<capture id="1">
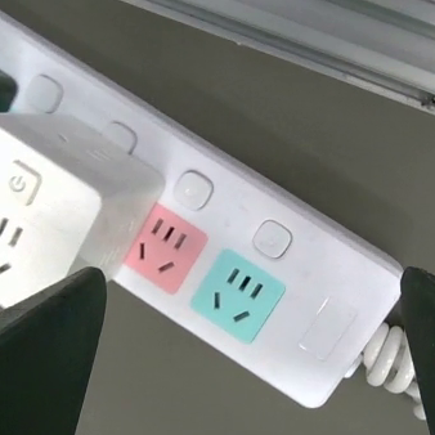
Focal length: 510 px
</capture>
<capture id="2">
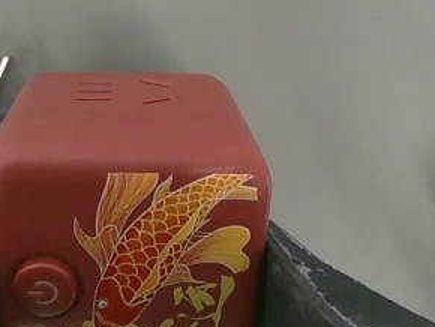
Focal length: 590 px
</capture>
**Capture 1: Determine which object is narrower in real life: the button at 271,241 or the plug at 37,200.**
The button.

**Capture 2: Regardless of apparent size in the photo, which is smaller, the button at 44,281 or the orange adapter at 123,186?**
The button.

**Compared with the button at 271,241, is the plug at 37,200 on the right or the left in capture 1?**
Left.

